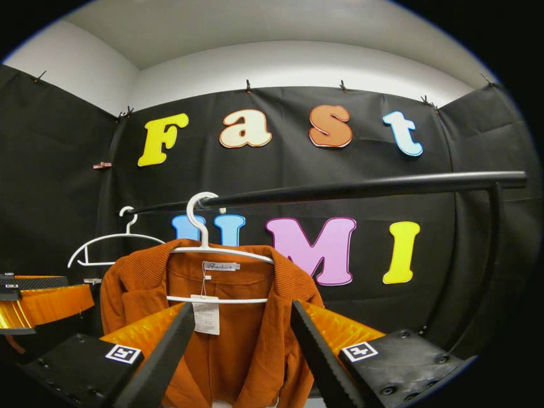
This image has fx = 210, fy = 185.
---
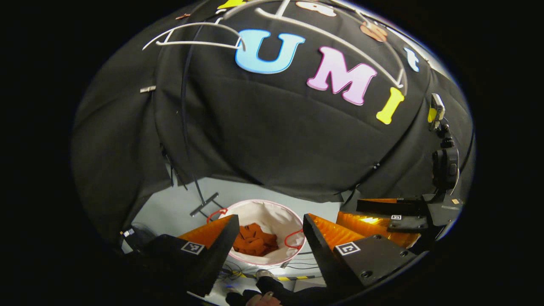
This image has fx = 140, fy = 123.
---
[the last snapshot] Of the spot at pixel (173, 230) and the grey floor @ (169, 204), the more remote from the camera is the grey floor @ (169, 204).
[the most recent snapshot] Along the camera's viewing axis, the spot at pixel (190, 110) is 68.9 cm out.
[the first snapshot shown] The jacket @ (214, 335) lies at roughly 26.9 cm from the camera.
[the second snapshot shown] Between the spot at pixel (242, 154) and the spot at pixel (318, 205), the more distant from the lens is the spot at pixel (318, 205).
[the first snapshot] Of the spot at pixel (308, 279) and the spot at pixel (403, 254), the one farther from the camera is the spot at pixel (403, 254).
